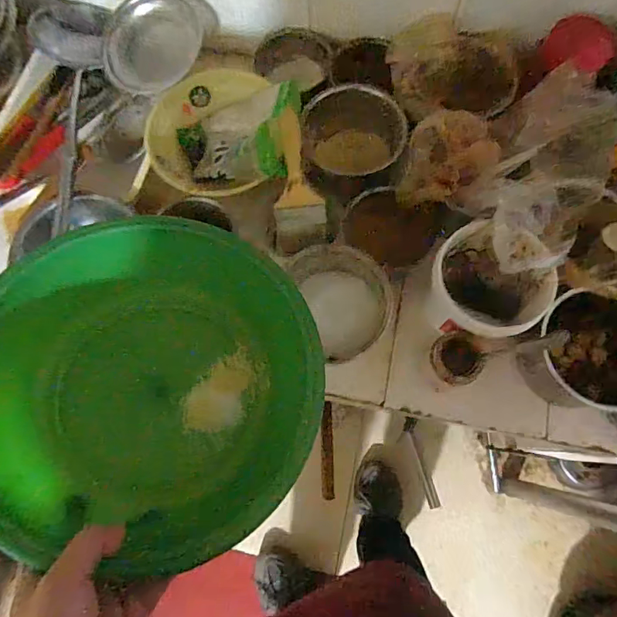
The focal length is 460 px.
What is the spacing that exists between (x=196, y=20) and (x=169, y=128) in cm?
17.4

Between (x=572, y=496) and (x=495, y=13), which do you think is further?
(x=572, y=496)

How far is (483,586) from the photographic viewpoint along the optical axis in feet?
3.577

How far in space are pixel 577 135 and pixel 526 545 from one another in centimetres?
99.3

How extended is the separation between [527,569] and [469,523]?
0.158 m

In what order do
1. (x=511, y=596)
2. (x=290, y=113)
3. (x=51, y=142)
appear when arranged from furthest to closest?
(x=511, y=596), (x=51, y=142), (x=290, y=113)

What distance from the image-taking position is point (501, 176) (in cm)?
53.3

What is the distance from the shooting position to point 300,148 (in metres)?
0.574

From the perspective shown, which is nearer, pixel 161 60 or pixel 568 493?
pixel 161 60

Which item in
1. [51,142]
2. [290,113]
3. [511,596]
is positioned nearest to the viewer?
[290,113]

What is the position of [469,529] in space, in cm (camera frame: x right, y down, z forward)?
(39.6, 54.1, 112.8)

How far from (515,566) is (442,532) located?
0.183m

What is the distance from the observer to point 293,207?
23.16 inches

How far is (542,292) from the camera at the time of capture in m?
0.498

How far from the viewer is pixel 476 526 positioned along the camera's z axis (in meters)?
1.129

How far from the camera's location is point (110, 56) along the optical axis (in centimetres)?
67.6

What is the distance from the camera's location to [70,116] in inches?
25.82

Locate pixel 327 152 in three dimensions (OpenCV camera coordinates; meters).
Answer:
(0.025, -0.200, 0.580)

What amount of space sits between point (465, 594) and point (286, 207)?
3.359 feet

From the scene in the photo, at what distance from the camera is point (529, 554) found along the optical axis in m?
1.097

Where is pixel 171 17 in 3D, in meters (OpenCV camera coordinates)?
(-0.200, -0.427, 0.663)

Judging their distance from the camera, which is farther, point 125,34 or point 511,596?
point 511,596

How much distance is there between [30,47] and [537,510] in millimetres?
1376
